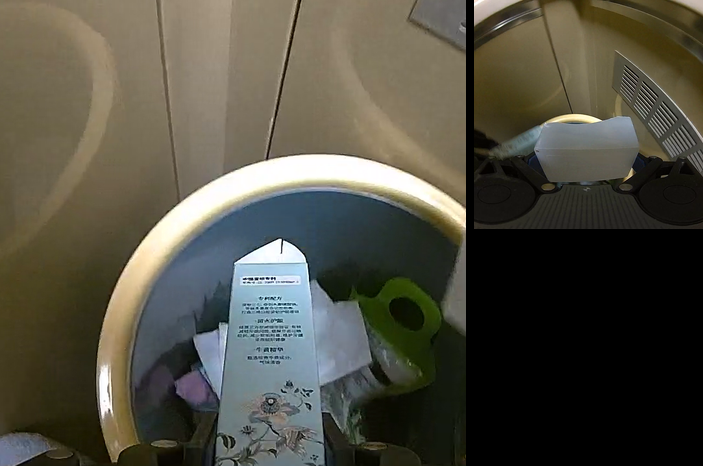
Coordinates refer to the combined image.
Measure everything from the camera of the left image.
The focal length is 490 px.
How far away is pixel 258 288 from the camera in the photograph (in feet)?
0.537

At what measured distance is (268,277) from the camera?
0.168 m

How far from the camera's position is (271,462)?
10.3cm

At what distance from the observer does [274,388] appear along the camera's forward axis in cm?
12.4

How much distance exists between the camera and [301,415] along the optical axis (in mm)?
115

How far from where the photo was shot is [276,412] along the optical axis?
11.6cm

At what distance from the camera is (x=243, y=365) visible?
133 millimetres
